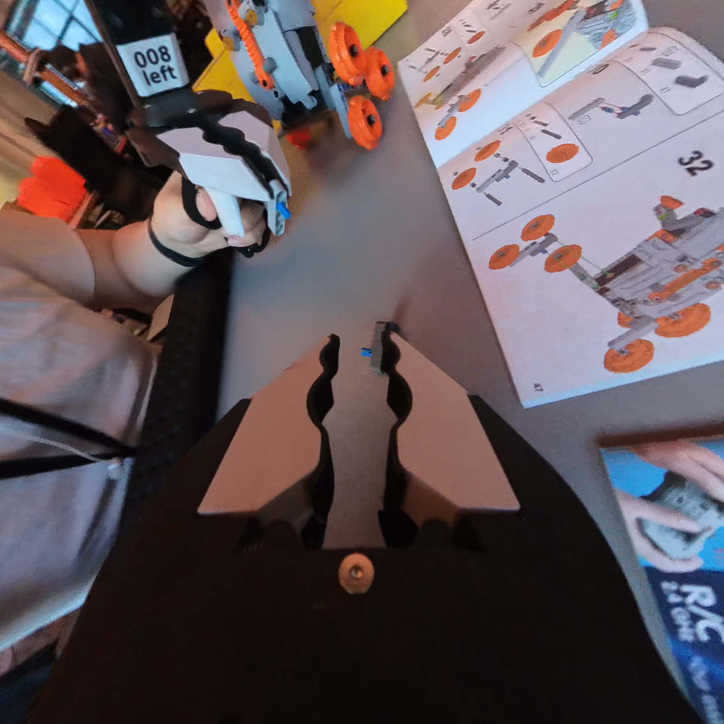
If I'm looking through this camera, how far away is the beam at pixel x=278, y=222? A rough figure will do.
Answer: Approximately 19 centimeters.
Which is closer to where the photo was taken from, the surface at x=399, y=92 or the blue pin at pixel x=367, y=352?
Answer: Should be the blue pin at pixel x=367, y=352.
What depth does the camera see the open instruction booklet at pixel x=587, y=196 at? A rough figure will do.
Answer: I'd estimate 15 centimeters.
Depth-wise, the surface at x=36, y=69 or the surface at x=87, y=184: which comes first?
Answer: It looks like the surface at x=87, y=184 is nearer.
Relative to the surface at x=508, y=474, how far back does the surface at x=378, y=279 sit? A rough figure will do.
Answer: About 15 centimeters further away.
